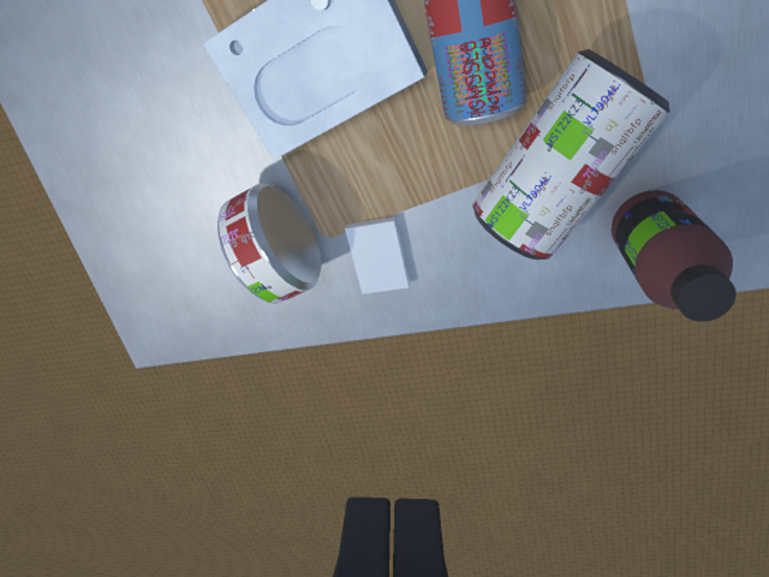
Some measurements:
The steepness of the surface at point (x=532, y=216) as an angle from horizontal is 5°.
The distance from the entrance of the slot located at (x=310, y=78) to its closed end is 0.7 centimetres.
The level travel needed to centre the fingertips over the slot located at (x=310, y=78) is 10.0 centimetres.
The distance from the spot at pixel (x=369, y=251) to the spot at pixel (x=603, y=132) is 19.2 centimetres.
